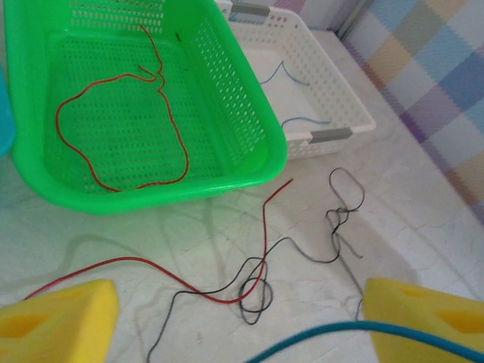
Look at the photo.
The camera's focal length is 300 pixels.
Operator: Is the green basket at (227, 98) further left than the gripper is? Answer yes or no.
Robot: yes
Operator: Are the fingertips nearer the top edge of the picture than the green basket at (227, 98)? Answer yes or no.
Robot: No.
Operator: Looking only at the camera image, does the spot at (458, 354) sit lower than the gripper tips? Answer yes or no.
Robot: Yes.
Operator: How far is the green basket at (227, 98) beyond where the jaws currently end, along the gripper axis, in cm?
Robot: It's 35.7cm.
